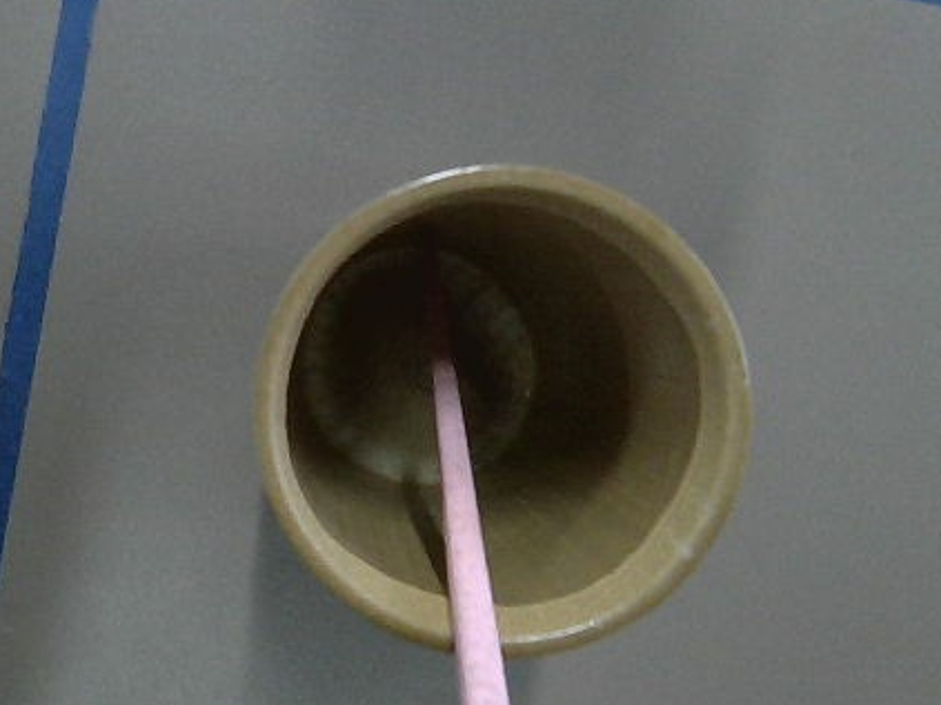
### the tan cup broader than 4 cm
Yes.

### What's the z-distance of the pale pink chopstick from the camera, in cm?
19.5 cm from the camera.

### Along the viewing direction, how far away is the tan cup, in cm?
Close to 17.2 cm.

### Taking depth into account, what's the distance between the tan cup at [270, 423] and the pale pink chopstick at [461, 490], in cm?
The distance is about 4.4 cm.

